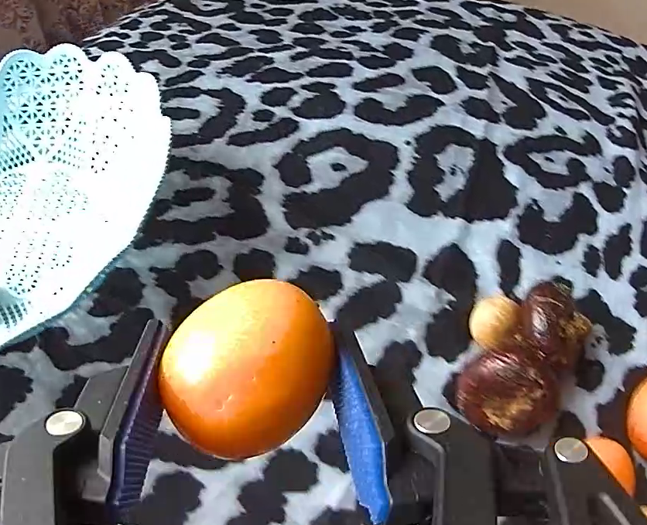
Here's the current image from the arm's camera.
(1) Is point 34,403 nearer the camera than point 121,389 is? Return a boolean.
Solution: False
(2) For this image, determine the depth of point 302,22.
Solution: Depth: 0.385 metres.
(3) From the viewpoint of this shot, is point 559,148 under 0.55 metres away? Return a boolean.
Solution: True
(4) Which is nearer in depth, point 217,437 or point 557,202?
Solution: Point 217,437.
(5) Please give distance of point 34,403 from point 559,148.
Solution: ~0.326 metres
